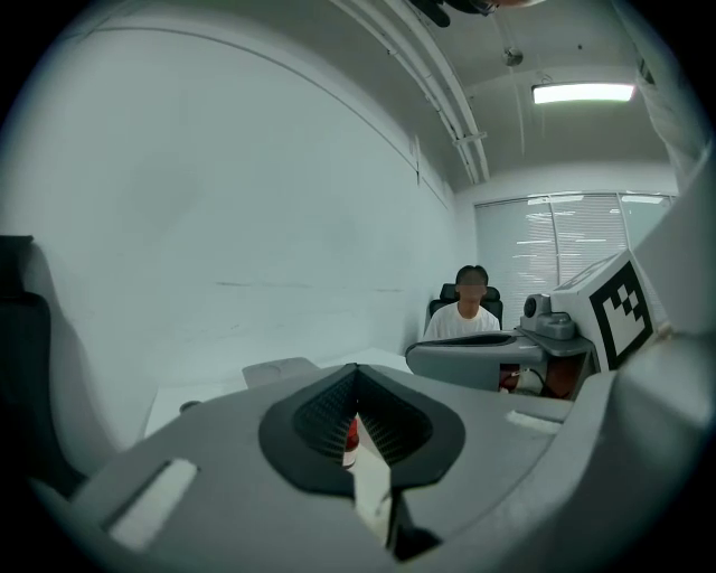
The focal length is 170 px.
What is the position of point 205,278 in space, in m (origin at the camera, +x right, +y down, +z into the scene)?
(-0.438, -0.016, 0.386)

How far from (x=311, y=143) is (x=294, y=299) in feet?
2.202

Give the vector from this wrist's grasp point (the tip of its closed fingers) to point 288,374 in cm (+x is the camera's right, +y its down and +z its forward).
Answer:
(-19.0, 18.1, 27.8)

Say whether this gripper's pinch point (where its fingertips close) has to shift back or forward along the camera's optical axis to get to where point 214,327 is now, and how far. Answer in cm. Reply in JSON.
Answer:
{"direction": "forward", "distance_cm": 29.4}

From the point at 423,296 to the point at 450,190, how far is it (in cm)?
185.5

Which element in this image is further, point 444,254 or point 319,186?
point 444,254

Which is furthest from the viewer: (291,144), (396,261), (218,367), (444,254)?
(444,254)

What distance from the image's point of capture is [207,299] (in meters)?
0.391

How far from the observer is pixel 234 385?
1.338 feet

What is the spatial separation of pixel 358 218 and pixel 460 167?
8.636 ft

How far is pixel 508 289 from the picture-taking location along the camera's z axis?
1771mm

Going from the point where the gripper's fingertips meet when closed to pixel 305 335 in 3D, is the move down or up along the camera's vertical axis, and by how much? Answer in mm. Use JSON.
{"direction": "down", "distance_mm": 148}

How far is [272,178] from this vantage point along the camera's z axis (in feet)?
1.666

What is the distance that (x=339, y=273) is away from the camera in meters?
0.740

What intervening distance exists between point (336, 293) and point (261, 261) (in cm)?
33.5

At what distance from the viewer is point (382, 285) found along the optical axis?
0.966m

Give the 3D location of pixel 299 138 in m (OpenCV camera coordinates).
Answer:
(-0.249, -0.612, 0.558)

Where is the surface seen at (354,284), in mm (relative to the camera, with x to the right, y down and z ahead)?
(-21, 5, 804)

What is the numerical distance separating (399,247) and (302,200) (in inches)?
27.70

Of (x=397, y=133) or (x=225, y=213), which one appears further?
(x=397, y=133)

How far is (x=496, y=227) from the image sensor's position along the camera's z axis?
6.176 feet

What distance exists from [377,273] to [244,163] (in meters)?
0.778

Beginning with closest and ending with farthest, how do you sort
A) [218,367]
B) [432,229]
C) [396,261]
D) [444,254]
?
[218,367] < [396,261] < [432,229] < [444,254]

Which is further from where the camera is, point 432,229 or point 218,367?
point 432,229

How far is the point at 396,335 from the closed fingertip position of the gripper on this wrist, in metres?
1.066

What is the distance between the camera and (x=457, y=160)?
7.160ft

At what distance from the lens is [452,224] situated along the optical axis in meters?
2.066
